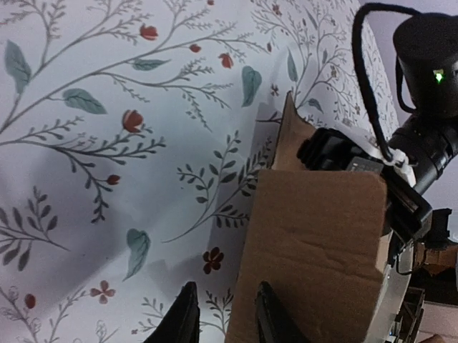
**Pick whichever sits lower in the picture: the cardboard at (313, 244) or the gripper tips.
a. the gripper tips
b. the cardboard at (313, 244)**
a. the gripper tips

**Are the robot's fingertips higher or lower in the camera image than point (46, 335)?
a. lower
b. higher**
b. higher

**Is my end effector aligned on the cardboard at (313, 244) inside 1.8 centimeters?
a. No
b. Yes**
a. No

